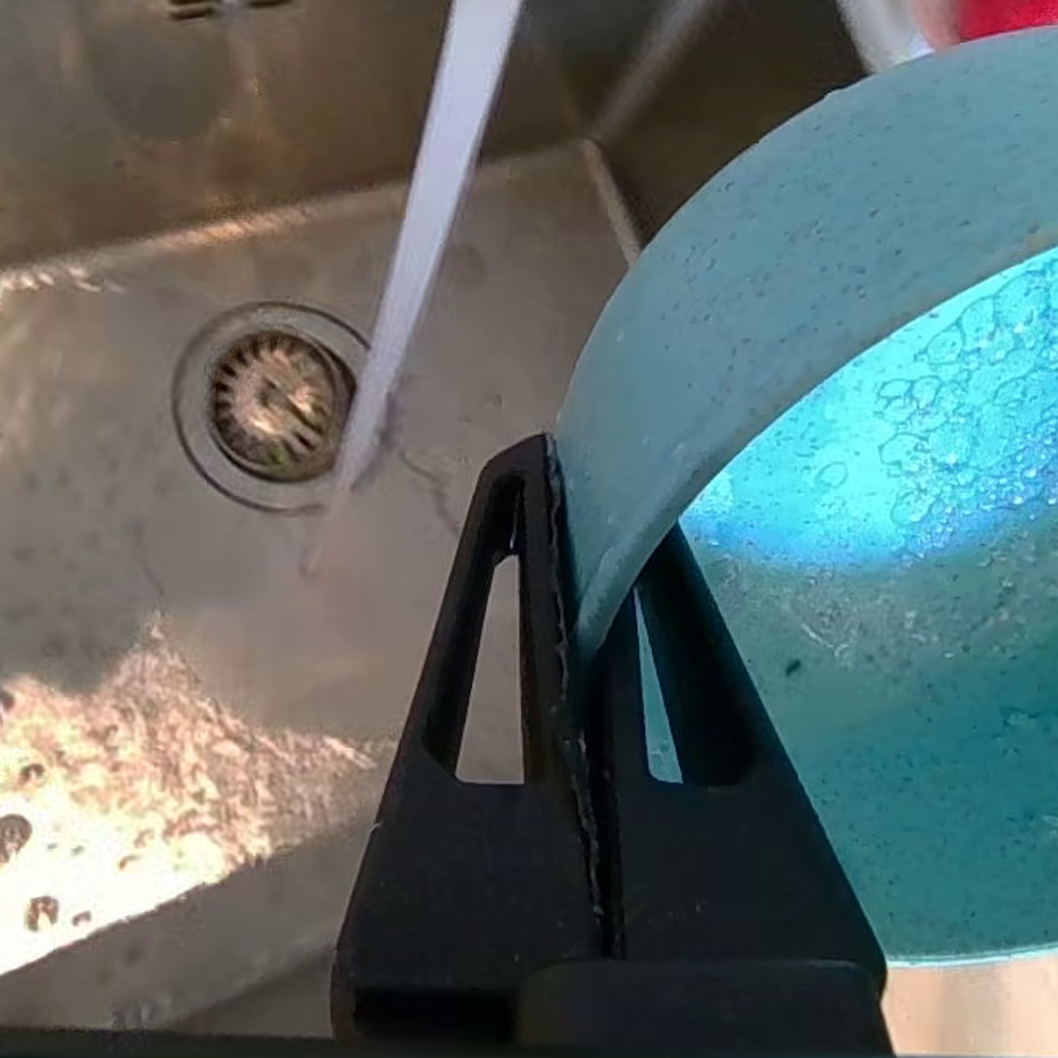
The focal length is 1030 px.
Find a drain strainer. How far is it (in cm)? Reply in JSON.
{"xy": [271, 361], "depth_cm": 55.3}
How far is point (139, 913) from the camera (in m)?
0.476
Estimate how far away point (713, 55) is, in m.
0.496
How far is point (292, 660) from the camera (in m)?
0.524
